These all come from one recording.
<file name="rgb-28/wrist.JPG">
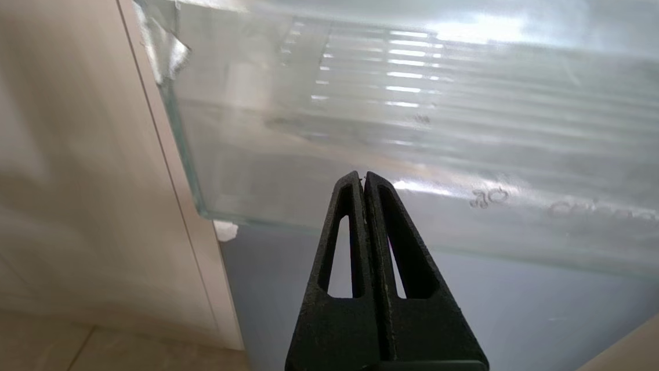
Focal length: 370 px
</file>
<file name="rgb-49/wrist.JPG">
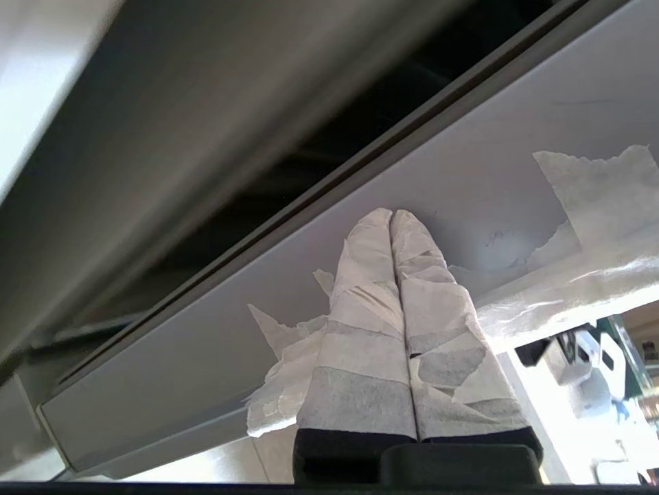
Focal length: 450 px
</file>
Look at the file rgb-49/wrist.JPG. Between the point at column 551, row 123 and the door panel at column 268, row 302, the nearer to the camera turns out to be the point at column 551, row 123.
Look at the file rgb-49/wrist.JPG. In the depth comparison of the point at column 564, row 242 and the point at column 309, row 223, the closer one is the point at column 564, row 242.
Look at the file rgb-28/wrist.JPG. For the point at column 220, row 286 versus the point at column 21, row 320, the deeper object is the point at column 21, row 320.
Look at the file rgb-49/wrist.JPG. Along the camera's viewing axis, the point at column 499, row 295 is twelve centimetres out.
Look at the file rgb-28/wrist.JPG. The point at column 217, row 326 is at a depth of eighty-seven centimetres.
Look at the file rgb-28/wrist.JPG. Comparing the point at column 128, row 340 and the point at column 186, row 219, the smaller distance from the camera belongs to the point at column 186, row 219.
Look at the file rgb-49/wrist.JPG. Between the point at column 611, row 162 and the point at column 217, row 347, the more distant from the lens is the point at column 217, row 347.
